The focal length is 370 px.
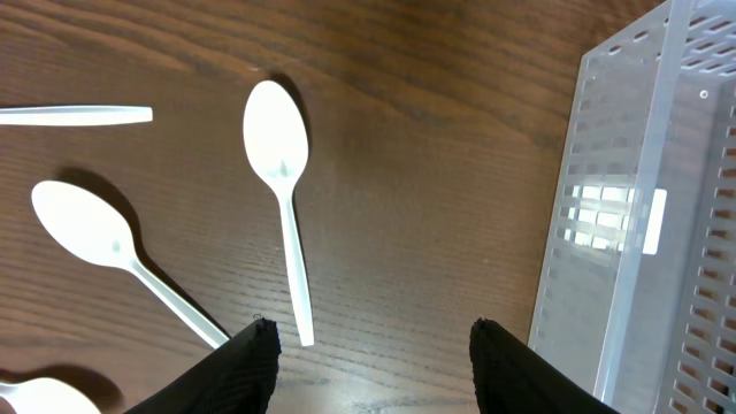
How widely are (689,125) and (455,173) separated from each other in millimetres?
165

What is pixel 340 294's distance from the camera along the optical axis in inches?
9.74

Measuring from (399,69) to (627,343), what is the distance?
24.9 centimetres

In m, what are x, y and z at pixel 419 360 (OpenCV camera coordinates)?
(0.032, 0.105, 0.256)

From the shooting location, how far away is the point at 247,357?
7.6 centimetres

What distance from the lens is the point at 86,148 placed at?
8.92 inches

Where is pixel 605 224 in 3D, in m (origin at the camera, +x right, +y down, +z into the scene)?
(0.119, 0.009, 0.190)

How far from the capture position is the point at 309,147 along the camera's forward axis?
9.31 inches

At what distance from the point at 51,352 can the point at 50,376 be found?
16 millimetres

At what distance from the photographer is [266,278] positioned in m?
0.24

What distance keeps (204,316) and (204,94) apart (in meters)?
0.14

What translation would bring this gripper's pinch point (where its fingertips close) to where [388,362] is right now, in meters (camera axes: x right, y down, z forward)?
(0.012, 0.072, 0.159)

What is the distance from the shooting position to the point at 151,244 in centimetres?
23.5

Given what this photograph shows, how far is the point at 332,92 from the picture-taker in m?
0.23

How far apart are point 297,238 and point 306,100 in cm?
8.8

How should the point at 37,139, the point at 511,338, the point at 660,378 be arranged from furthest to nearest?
the point at 660,378, the point at 37,139, the point at 511,338

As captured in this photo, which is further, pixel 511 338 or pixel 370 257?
pixel 370 257

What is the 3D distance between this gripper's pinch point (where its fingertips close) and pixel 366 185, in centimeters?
15.4

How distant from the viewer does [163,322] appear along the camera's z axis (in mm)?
240

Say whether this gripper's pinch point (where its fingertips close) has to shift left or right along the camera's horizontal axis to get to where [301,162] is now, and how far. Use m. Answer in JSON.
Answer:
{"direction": "left", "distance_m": 0.042}

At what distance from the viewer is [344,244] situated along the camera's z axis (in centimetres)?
24.4

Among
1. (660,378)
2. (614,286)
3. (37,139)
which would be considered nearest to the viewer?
(614,286)

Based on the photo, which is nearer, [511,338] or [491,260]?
[511,338]

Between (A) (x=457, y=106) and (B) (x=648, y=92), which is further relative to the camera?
(A) (x=457, y=106)

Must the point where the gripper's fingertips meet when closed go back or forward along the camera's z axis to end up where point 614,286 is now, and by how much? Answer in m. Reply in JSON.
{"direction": "forward", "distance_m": 0.076}

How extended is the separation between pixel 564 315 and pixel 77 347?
304 mm

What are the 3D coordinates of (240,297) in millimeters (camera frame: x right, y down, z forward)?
(-85, 58, 243)
